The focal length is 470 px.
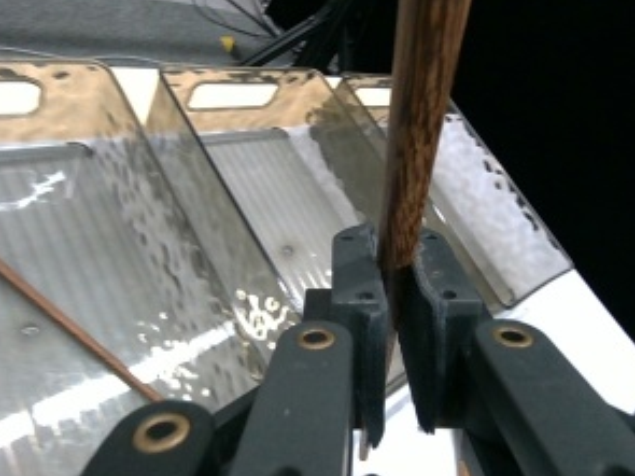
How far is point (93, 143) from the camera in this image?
342 mm

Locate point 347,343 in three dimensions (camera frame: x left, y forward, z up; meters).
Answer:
(-0.005, 0.069, -0.016)

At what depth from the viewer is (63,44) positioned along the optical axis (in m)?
1.30

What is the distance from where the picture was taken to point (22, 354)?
25.8cm

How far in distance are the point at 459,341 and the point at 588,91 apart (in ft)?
3.86

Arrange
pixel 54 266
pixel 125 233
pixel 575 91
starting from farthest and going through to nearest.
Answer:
pixel 575 91 → pixel 125 233 → pixel 54 266

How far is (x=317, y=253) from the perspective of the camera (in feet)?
1.31

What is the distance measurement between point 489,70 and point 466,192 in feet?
2.67

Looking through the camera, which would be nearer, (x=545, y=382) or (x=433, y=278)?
(x=545, y=382)

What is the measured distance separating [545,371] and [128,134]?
29.0cm

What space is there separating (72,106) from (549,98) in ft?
3.58

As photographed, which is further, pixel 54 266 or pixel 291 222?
pixel 291 222

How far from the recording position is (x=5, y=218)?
0.961ft

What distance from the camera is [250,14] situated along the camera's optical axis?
176.6 cm

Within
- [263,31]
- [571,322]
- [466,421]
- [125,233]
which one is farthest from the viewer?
[263,31]

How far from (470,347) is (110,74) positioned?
11.61 inches

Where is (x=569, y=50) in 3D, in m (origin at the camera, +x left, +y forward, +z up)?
(-0.585, 1.038, 0.435)

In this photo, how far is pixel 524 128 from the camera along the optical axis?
1.15 m

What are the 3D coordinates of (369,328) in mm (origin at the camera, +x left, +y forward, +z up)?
(-9, 77, -15)

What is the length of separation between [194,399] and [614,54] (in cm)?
111.6

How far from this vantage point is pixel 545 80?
1.09 m

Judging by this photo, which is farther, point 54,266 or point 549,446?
point 54,266

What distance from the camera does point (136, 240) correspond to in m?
0.32
